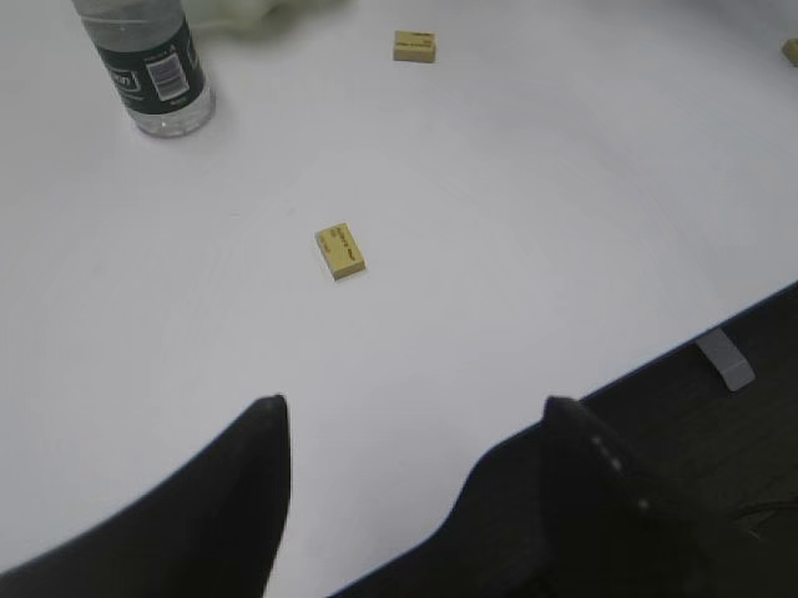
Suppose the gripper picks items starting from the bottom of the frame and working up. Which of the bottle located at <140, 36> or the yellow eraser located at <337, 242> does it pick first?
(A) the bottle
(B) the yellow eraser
(B)
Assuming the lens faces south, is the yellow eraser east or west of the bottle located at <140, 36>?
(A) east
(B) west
(B)
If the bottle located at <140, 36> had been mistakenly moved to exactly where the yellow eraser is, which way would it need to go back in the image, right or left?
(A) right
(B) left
(B)
